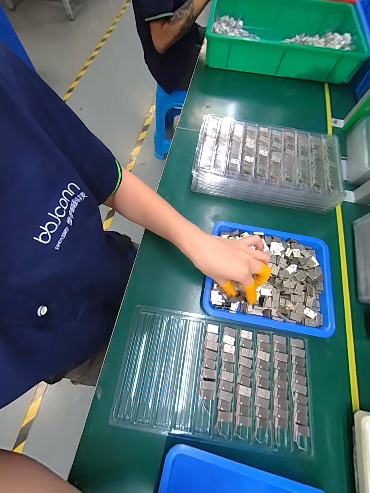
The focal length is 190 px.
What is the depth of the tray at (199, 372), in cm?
28.7
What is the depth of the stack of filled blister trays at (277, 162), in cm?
40.8
